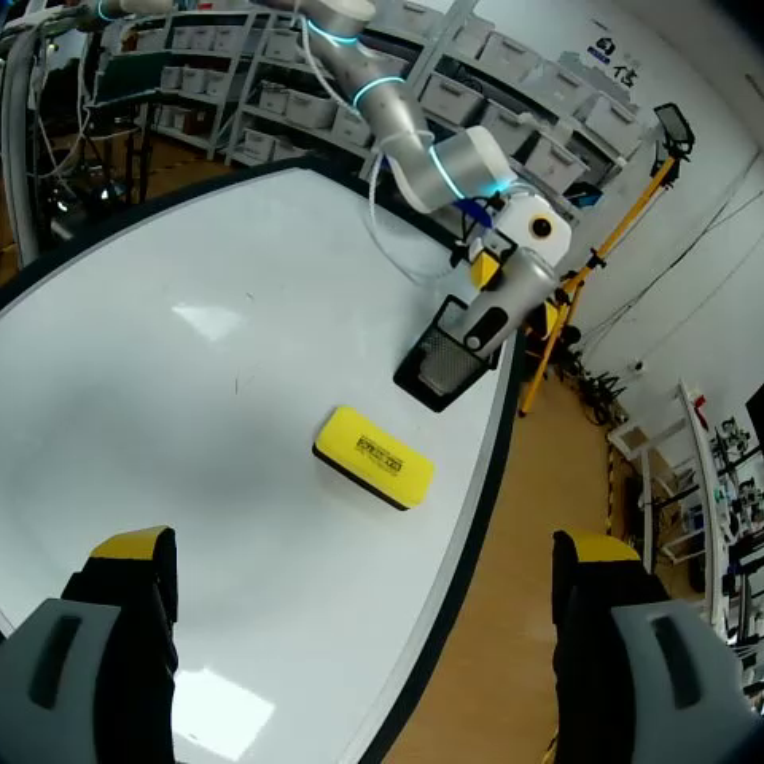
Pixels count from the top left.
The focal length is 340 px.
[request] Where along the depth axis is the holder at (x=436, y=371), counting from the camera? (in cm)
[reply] It's about 35.6 cm away.
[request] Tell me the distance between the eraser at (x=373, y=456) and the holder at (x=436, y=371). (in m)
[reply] I get 0.122 m.
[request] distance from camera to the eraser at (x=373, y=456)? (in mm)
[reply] Roughly 294 mm.
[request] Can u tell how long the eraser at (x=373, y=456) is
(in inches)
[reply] It's 4.5 in long.
